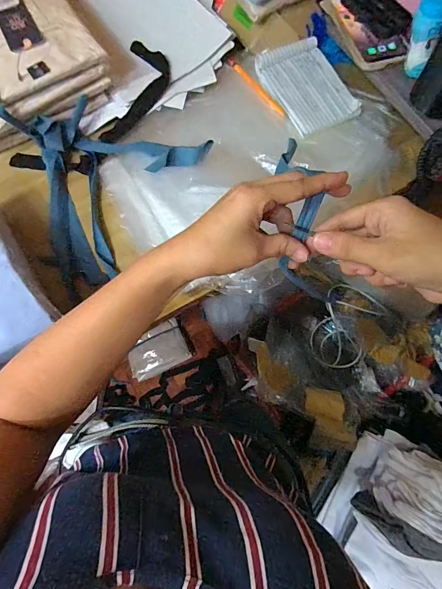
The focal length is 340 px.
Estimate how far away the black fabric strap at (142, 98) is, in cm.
54.3
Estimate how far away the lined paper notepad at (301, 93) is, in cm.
53.9
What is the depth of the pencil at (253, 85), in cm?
54.7
